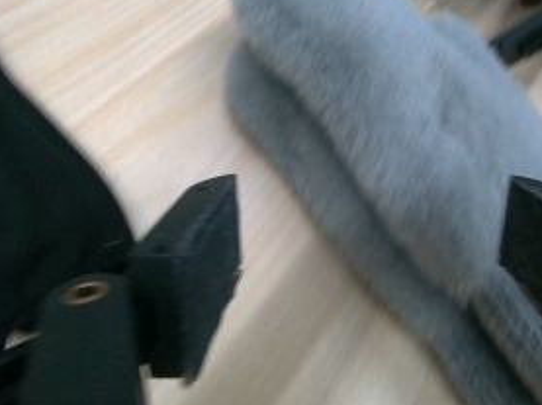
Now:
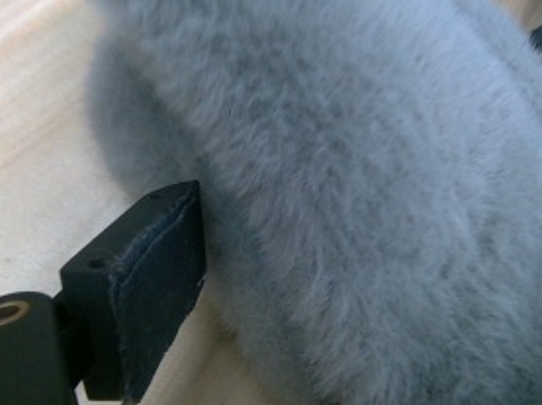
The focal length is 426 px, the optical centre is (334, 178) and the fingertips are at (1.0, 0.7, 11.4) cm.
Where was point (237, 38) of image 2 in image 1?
[315, 39]
